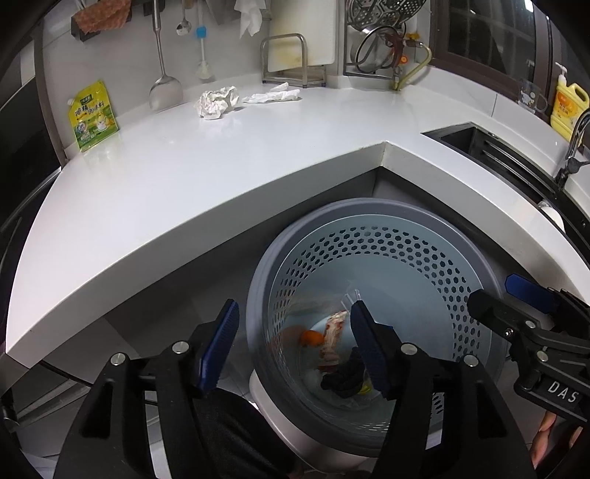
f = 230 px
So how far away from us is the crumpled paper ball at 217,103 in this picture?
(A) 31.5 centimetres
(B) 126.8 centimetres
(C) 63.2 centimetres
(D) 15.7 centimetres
A
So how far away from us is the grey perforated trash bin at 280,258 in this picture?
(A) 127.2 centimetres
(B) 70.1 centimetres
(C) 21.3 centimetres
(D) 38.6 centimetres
C
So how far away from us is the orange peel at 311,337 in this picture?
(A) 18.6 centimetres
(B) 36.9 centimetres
B
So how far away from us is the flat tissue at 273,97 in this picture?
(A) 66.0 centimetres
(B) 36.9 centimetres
B
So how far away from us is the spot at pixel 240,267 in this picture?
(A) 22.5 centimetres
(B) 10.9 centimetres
A
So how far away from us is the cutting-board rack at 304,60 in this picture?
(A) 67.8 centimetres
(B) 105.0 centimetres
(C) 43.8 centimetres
C
